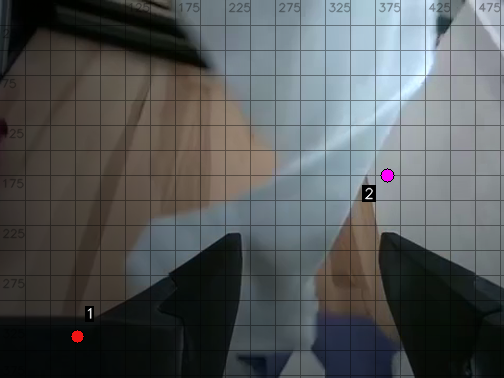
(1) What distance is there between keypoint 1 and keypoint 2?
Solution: 15.0 inches
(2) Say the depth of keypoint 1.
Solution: 1.4 inches
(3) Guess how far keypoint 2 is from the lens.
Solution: 14.8 inches
